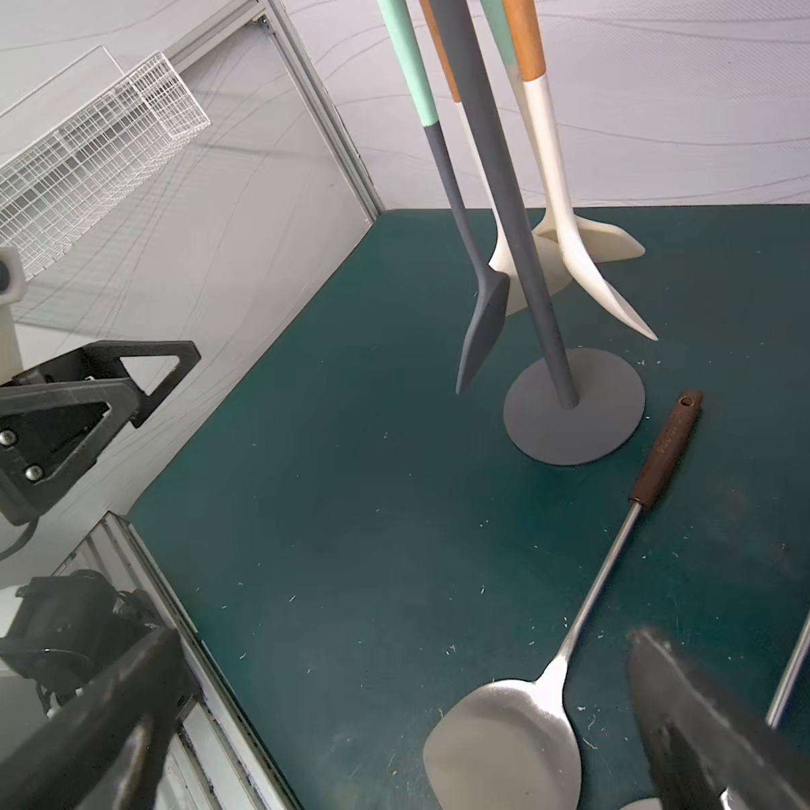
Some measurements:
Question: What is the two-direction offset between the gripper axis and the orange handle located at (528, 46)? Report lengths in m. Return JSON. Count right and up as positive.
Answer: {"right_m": 0.07, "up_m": 0.14}

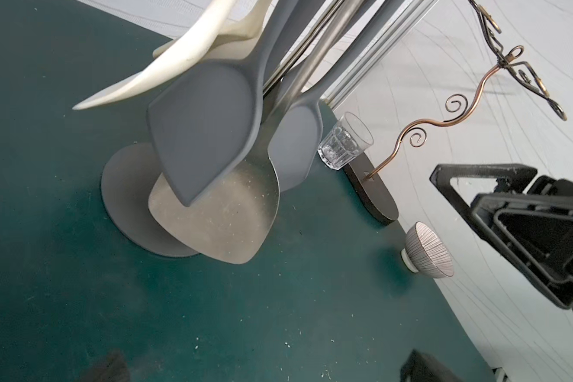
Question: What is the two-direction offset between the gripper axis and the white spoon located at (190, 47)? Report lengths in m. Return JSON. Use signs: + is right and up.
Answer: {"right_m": -0.05, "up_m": 0.09}

